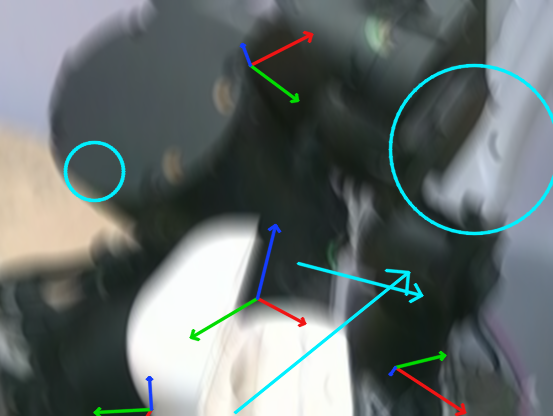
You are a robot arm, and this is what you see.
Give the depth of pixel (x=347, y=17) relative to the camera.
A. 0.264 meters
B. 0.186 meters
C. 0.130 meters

A

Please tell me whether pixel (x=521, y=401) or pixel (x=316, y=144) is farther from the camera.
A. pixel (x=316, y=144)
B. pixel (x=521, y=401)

B

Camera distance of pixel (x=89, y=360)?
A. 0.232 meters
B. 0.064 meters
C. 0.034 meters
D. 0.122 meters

A

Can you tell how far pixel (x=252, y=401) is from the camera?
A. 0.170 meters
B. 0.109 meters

B

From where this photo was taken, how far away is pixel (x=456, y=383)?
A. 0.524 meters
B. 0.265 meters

A

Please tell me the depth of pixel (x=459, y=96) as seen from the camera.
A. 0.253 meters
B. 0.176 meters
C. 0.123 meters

A

